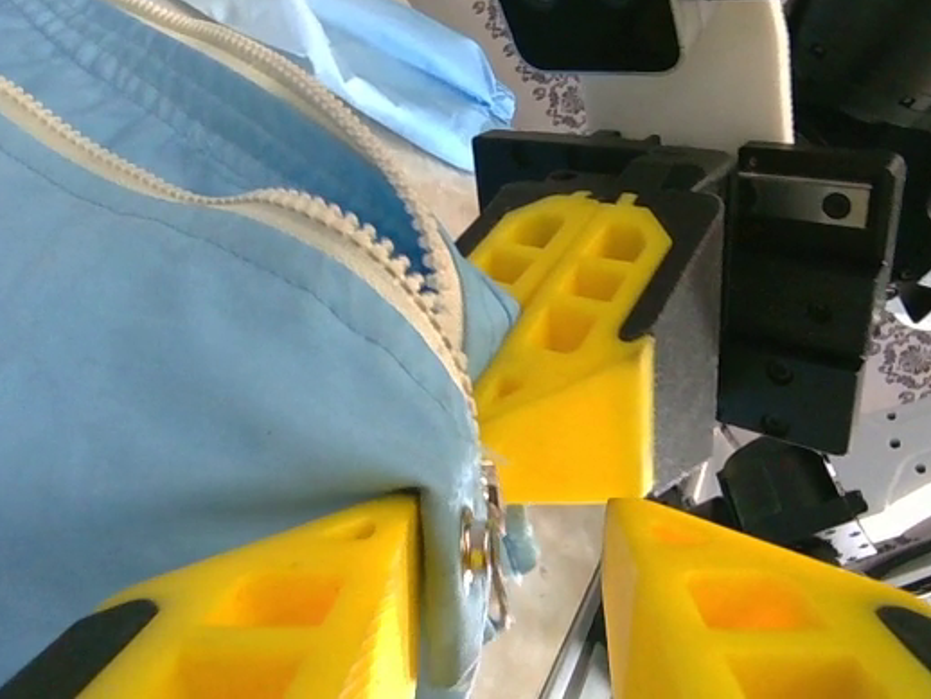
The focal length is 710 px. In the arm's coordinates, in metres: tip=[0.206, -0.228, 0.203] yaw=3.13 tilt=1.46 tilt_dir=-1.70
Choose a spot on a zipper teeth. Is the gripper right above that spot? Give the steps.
Zipper teeth: at (439, 263)
Where the gripper would land: (500, 540)
Gap right in the picture ≈ -0.022 m
Gap up in the picture ≈ 0.035 m
Picture right, in the arm's axes = (cos(yaw), sin(yaw)) = (cos(3.13), sin(3.13)) = (-1.000, 0.012)
Picture up, in the arm's axes = (-sin(yaw), cos(yaw)) = (-0.012, -1.000)
Move = gap right × picture right + gap up × picture up = -0.022 × (-1.000, 0.012) + 0.035 × (-0.012, -1.000) = (0.022, -0.035) m
Target = tip + move = (0.206, -0.228) + (0.022, -0.035) = (0.228, -0.263) m
Distance to move = √(0.022² + (-0.035)²) = 0.041 m
Lined up (within 0.02 m)? 0.041 ≥ 0.02, so no
